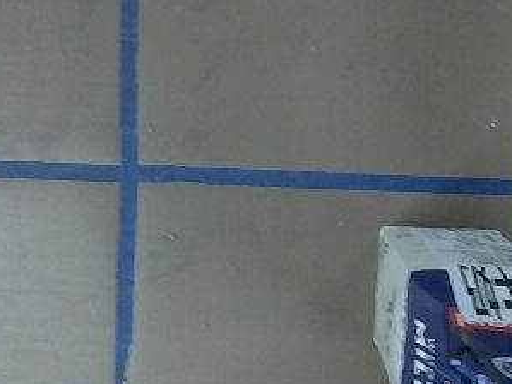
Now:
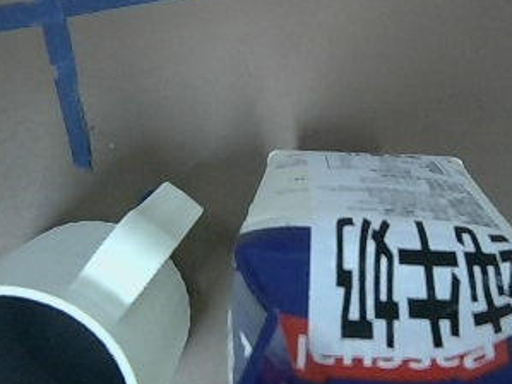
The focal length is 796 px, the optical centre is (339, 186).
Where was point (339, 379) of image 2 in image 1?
moved
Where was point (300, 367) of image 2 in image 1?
moved
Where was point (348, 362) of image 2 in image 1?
moved
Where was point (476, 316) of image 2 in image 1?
moved
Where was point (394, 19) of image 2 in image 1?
out of view
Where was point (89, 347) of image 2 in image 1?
out of view
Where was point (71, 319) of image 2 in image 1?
out of view
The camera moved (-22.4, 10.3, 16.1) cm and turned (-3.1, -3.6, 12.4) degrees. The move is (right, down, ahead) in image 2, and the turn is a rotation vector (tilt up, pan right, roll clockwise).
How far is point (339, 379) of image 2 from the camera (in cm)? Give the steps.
Same point in image 1: it moved, so can't triangulate
Depth ≈ 14.6 cm
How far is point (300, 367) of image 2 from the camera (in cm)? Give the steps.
Same point in image 1: it moved, so can't triangulate
Depth ≈ 14.9 cm
